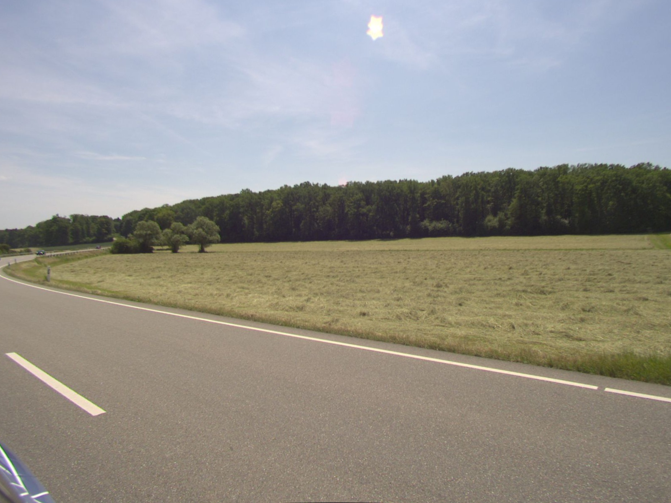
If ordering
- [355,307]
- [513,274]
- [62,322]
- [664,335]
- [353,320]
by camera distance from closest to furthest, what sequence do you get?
[62,322] → [664,335] → [353,320] → [355,307] → [513,274]

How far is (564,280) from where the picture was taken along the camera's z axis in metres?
25.3

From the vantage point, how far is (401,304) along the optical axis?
17.1 metres

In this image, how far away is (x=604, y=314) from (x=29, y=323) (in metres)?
17.0

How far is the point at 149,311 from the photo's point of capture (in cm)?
1220

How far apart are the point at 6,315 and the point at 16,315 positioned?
288 millimetres

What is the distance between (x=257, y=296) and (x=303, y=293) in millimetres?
2529

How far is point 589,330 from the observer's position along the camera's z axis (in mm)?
11451

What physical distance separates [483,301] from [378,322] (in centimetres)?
606

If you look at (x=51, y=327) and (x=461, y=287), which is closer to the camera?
(x=51, y=327)

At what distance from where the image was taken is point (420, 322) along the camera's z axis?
14.1m

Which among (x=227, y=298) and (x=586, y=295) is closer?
(x=586, y=295)

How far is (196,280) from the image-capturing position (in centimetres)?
3693

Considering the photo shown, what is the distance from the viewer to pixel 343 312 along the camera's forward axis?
16.5 meters

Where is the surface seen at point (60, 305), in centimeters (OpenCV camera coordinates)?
(-924, 176, 1412)

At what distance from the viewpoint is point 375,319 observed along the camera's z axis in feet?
48.6

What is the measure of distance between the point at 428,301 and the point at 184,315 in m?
11.0

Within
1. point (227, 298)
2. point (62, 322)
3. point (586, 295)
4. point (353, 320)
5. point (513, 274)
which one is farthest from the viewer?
point (513, 274)

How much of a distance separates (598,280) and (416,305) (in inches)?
570

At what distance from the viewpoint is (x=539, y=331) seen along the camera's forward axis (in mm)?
11556

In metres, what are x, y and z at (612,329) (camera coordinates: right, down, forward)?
(7.43, 2.03, 11.17)

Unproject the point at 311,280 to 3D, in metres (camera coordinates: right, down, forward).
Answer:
(-1.89, 2.23, 32.95)

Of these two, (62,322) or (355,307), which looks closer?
(62,322)
